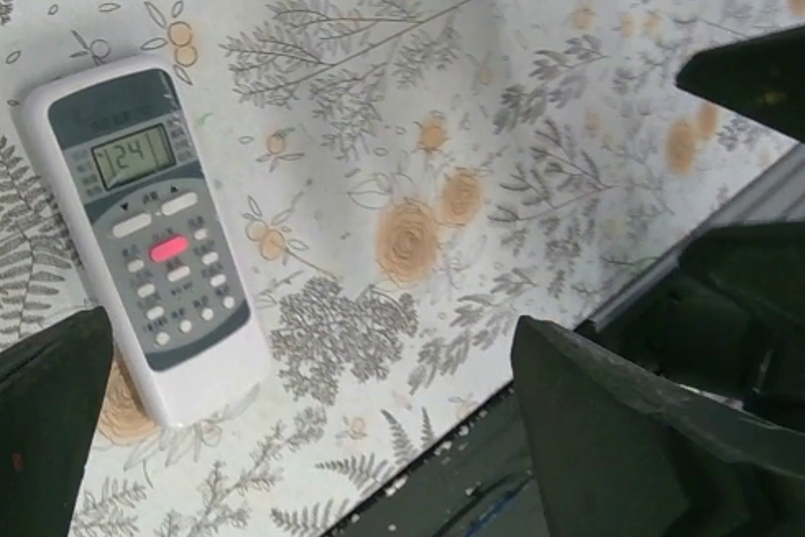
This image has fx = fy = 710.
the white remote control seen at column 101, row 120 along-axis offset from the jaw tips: 10cm
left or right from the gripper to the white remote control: left
